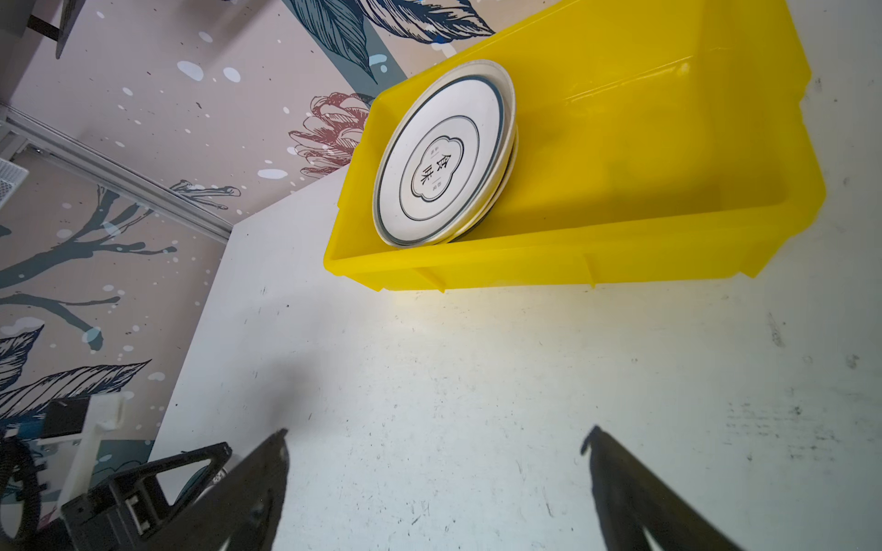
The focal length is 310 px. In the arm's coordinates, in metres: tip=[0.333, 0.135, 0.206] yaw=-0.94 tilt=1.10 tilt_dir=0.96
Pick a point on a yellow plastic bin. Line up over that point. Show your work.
Yellow plastic bin: at (666, 180)
Going straight down, the gripper lands at: (573, 456)
Offset right in the picture ≈ 0.123 m
Offset up in the picture ≈ 0.194 m
Picture right, in the arm's axes = (cos(yaw), sin(yaw)) = (cos(-0.94), sin(-0.94)) = (0.590, -0.808)
Picture up, in the arm's axes = (-sin(yaw), cos(yaw)) = (0.808, 0.590)
Move = offset right × picture right + offset up × picture up = 0.123 × (0.590, -0.808) + 0.194 × (0.808, 0.590) = (0.229, 0.015) m
Target = tip + move = (0.333, 0.135) + (0.229, 0.015) = (0.562, 0.150) m
Distance to move = √(0.229² + 0.015²) = 0.229 m
Lined up before moving (within 0.02 m)? 0.229 ≥ 0.02, so no
